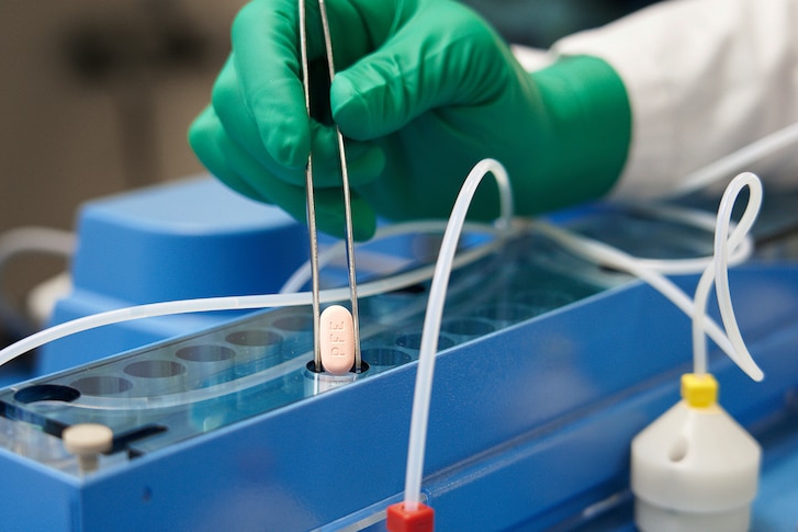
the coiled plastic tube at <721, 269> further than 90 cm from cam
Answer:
Nope
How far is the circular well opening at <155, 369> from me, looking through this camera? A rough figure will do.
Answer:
40 cm
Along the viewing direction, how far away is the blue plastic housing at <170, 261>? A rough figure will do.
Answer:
55 cm
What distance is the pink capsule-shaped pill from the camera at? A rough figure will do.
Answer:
39 cm
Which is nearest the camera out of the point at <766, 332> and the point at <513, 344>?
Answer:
The point at <513, 344>
